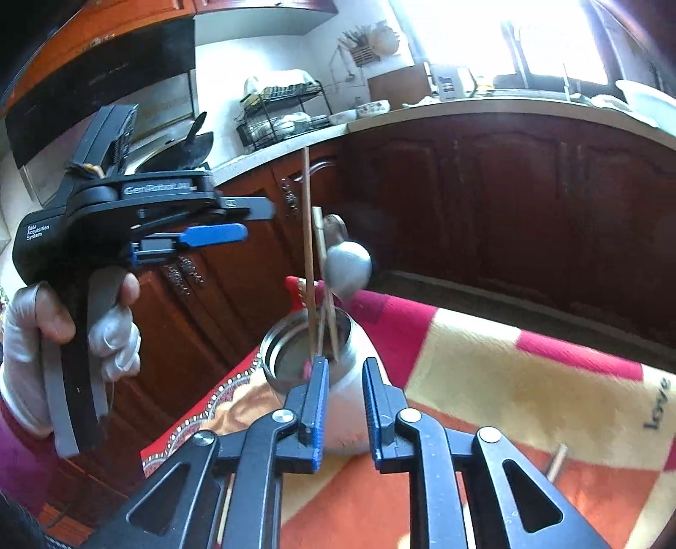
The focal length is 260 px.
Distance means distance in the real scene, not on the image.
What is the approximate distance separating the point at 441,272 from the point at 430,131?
1.961ft

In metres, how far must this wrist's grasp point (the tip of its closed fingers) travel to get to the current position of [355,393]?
0.07

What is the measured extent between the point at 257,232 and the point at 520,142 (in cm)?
85.4

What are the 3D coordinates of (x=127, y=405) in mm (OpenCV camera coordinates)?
(-654, 322, 552)

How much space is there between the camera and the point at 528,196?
23.87 inches

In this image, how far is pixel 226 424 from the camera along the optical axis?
30.9 cm

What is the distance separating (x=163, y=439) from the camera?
1.002 feet

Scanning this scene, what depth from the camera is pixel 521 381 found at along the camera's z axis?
7.71 inches

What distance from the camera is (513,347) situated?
0.21 m

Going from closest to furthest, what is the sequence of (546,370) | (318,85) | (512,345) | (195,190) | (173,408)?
(195,190) < (546,370) < (512,345) < (173,408) < (318,85)

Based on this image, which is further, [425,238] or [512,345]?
[425,238]

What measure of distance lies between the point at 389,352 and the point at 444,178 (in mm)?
748

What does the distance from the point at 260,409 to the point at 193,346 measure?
51.0 centimetres

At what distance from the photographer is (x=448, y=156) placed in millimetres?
714

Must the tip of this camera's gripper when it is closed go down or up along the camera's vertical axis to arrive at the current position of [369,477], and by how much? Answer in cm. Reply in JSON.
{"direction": "down", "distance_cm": 13.4}

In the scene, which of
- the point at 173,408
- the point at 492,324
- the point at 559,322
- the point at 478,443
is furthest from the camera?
the point at 559,322

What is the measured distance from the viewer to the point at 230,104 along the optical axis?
0.98m

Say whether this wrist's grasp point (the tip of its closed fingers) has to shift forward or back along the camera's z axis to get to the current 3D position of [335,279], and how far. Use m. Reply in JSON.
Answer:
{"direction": "forward", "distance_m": 0.080}

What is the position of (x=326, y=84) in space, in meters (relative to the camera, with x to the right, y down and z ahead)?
(-0.089, -1.424, 1.279)

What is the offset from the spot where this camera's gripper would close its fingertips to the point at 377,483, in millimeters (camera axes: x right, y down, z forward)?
(34, 137, 72)

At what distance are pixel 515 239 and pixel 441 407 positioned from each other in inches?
30.23

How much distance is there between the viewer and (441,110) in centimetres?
60.5

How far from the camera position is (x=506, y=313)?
34.60 inches

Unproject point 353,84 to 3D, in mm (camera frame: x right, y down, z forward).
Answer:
(80, -1322, 1187)

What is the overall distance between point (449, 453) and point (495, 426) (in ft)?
0.65

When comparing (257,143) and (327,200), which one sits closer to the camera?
(327,200)

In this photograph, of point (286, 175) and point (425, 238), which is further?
point (425, 238)
